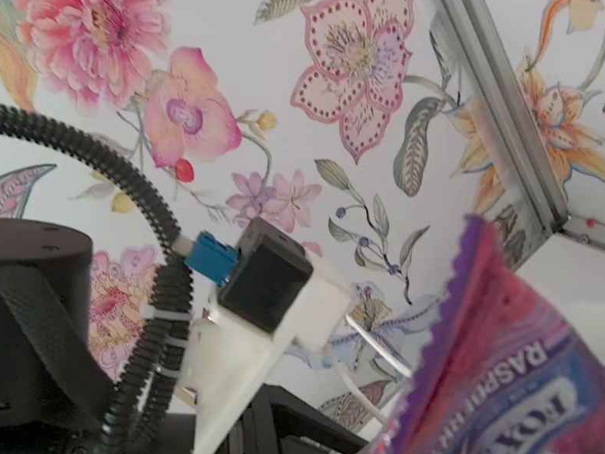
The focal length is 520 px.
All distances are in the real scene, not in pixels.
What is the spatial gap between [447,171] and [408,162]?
0.190 feet

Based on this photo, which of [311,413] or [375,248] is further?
[375,248]

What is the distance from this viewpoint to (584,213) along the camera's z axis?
2.102ft

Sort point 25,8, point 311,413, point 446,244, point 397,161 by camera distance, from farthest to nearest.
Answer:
point 446,244 > point 397,161 > point 25,8 > point 311,413

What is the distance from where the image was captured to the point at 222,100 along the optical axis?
1.682ft

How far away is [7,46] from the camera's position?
44.1cm

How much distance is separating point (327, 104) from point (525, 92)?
0.228m

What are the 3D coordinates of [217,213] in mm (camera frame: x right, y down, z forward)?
(-86, -10, 538)

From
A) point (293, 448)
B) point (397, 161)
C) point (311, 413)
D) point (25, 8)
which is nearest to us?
point (293, 448)

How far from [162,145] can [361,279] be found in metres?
0.271

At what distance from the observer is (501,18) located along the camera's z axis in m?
0.547

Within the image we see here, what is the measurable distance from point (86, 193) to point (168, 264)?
325mm

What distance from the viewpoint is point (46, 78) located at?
45.6 centimetres

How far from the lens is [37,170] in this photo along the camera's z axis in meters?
0.471

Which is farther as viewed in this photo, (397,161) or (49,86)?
(397,161)

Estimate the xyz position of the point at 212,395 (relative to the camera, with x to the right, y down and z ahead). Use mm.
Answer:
(-37, 65, 209)

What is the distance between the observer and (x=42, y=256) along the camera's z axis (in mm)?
182

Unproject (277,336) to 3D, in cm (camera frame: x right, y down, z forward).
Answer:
(-1.0, 4.0, 19.8)

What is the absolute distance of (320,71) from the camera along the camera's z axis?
0.540 meters

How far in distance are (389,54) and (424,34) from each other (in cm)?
4.6

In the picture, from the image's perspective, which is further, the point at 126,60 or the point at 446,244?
the point at 446,244

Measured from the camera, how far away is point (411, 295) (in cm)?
65.9

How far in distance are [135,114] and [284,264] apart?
343 mm
